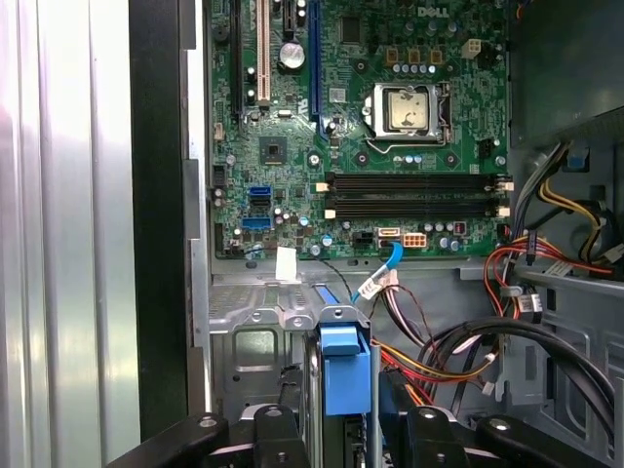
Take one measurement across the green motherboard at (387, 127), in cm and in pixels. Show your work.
Actual span ≈ 24.4 cm
Opposite edges: (212, 130), (507, 125)
Apparent span = √((507 - 212)² + (130 - 125)²) = 295 px
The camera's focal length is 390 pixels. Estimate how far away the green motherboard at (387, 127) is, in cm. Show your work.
Distance = focal length · actual span / apparent span = 390 · 24.4 / 295 = 32.3 cm
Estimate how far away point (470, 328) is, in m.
0.279
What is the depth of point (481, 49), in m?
0.319
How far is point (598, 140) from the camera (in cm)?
32.1
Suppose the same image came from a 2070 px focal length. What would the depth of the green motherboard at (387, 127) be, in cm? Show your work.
Distance = focal length · actual span / apparent span = 2070 · 24.4 / 295 = 171.2 cm
